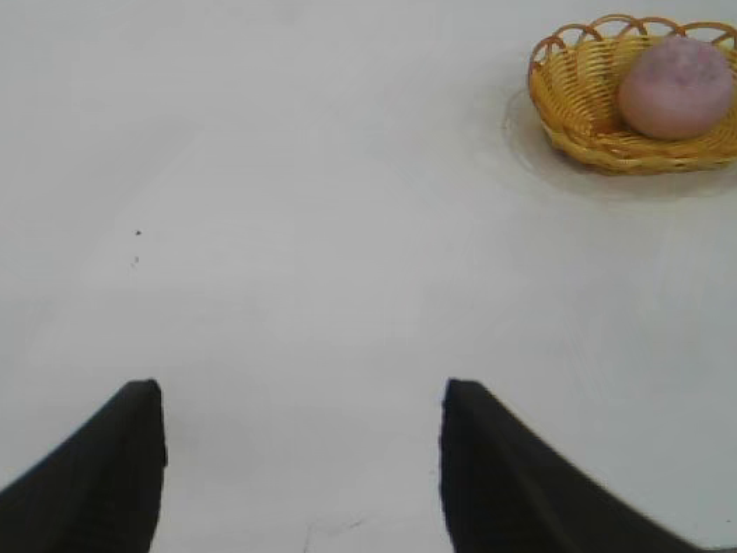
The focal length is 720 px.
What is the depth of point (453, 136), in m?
0.445
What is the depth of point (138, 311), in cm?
37.0
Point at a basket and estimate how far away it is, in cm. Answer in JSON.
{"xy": [575, 125], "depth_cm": 42.3}
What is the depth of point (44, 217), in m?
0.410
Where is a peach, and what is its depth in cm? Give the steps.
Pixel: (676, 87)
Edges: (675, 35), (675, 139)
Apparent size = 139 − 35 = 104 px
True size ≈ 5.8 cm
Depth = focal length × true size / apparent size = 720 × 5.8 / 104 = 40.2 cm
